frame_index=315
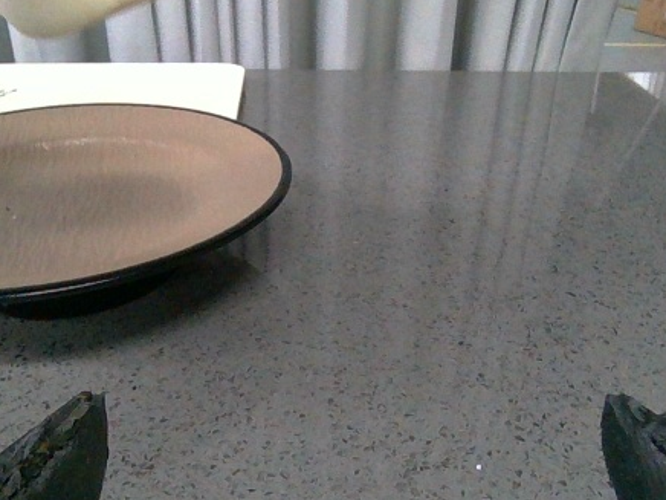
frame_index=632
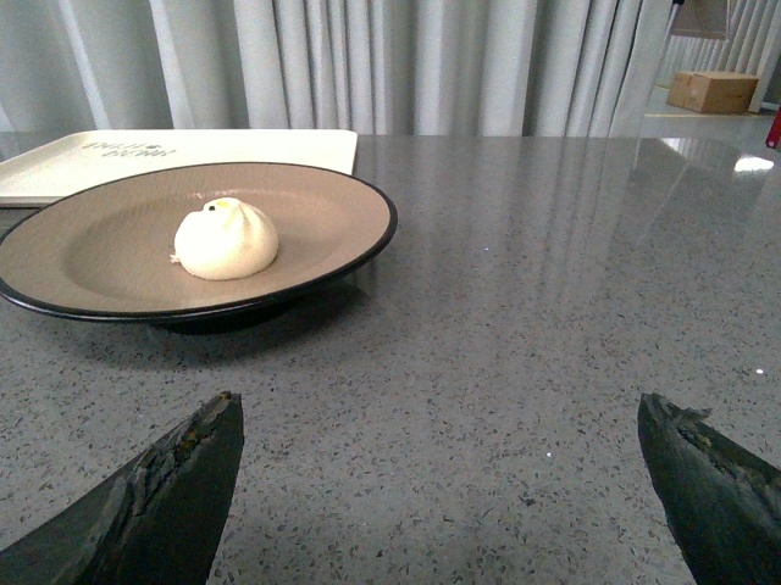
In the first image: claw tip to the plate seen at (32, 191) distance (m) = 0.299
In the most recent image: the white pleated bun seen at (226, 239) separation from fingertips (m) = 0.199
